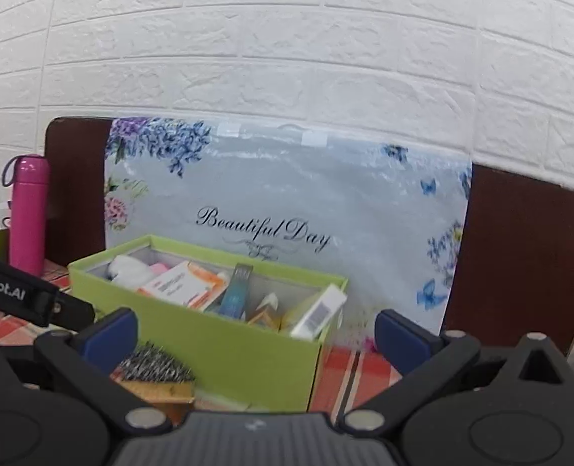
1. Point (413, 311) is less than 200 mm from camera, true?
no
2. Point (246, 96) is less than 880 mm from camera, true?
yes
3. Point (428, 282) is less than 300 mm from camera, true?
no
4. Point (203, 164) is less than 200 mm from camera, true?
no
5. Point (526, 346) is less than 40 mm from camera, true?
no
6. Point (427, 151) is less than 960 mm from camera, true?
yes
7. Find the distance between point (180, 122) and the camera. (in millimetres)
461 mm
